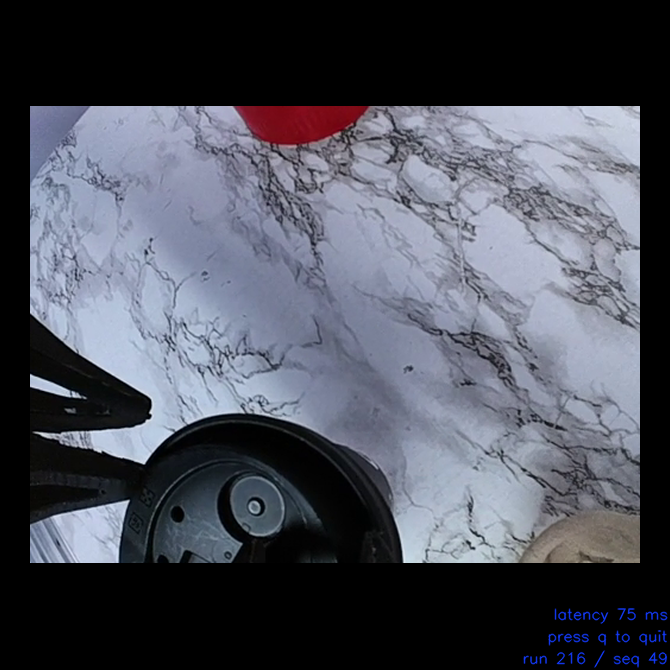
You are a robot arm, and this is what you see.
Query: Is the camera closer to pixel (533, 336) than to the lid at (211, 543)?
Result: no
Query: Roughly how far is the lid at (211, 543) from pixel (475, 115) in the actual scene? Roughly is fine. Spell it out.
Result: twenty-eight centimetres
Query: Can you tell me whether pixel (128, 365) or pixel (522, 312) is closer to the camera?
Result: pixel (522, 312)
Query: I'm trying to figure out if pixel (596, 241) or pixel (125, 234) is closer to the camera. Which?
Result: pixel (596, 241)
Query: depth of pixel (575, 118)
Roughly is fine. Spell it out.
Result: twenty-two centimetres
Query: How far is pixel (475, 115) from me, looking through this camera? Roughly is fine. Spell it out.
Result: twenty-four centimetres
